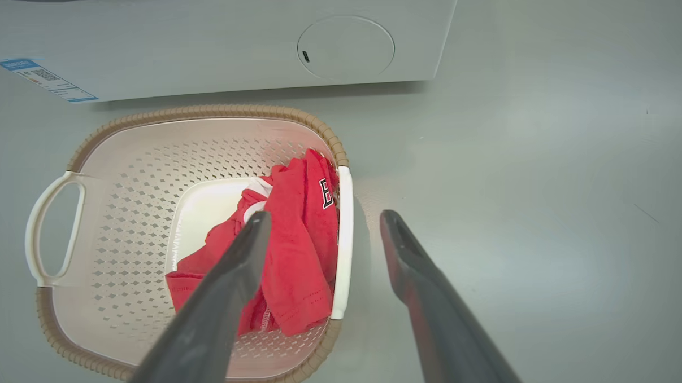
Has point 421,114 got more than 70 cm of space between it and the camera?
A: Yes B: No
B
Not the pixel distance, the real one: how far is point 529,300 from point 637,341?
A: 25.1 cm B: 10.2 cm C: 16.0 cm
B
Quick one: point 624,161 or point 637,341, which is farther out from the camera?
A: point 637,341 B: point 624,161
B
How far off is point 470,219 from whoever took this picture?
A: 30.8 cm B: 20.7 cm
A
